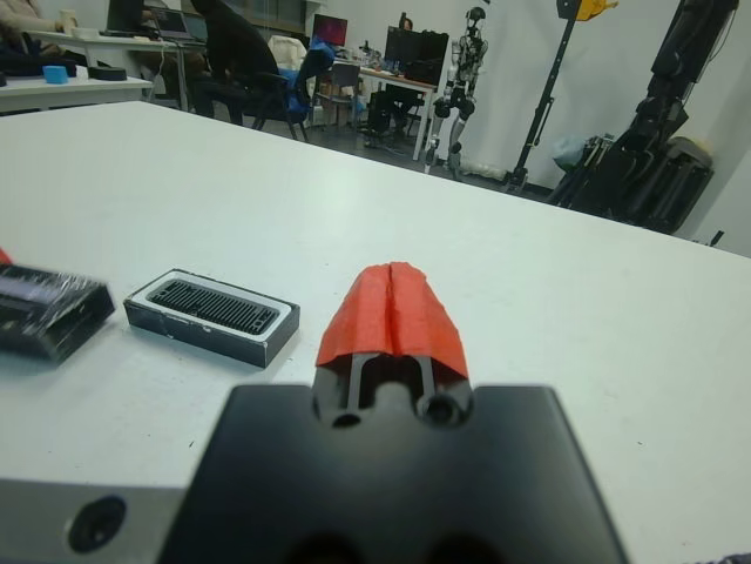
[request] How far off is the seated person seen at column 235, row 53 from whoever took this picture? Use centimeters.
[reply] Approximately 216.8 cm.
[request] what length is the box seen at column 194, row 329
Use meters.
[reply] Approximately 0.108 m.
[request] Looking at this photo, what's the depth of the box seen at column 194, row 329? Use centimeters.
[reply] Approximately 22.9 cm.
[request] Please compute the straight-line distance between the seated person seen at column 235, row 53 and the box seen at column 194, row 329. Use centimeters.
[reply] Approximately 263.3 cm.
